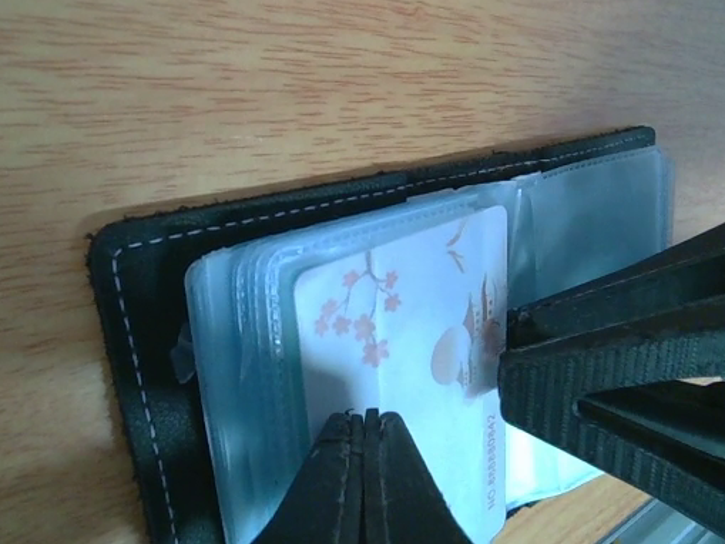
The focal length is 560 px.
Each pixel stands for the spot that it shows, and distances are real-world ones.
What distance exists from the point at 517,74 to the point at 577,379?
68 millimetres

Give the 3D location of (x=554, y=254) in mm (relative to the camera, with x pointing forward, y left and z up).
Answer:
(135, -47, 4)

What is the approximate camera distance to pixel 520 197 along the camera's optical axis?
124 millimetres

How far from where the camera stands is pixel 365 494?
70 millimetres

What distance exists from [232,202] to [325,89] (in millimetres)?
26

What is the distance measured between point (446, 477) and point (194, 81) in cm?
9.3

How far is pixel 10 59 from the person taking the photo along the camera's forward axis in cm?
6.6

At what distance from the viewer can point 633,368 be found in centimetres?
10.4

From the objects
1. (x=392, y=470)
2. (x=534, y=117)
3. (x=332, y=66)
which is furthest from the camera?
(x=534, y=117)

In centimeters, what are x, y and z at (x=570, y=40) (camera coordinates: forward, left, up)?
(13.3, -5.1, 5.7)

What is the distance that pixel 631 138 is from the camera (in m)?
0.155

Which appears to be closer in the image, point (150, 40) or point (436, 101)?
point (150, 40)

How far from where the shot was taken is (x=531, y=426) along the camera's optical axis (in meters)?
0.116

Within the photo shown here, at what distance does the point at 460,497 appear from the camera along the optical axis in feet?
0.416

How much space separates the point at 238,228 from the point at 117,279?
0.063ft

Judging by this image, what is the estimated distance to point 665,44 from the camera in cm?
16.2

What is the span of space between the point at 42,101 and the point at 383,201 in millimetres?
58

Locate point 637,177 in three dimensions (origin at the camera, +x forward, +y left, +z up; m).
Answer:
(0.151, -0.075, 0.026)

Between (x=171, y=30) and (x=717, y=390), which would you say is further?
(x=717, y=390)

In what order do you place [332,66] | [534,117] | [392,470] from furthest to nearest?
[534,117]
[332,66]
[392,470]

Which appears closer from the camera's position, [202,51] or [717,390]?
[202,51]

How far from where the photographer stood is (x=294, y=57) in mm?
90
